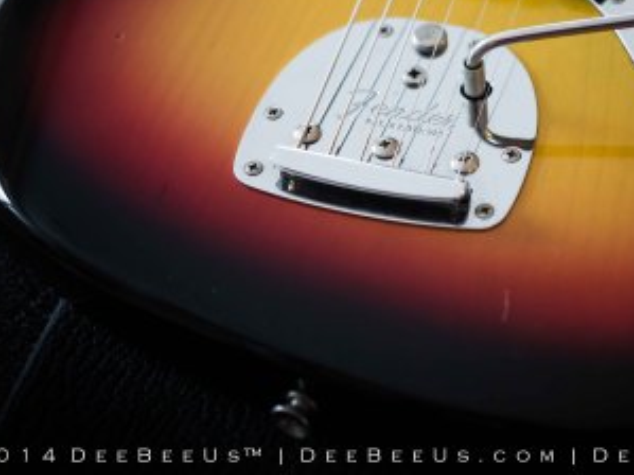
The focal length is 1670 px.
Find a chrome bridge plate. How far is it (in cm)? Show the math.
Position in the image: (391, 128)
Edge pixels: (247, 124), (535, 134)
Span in the image = sqrt((535 - 247)^2 + (134 - 124)^2) = 288 px
Real span ≈ 8.8 cm
Depth = focal length * real span / span in the image = 1670 * 8.8 / 288 = 51.0 cm
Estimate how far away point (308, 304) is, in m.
0.47
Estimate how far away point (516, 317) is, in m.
0.47
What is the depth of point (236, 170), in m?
0.50
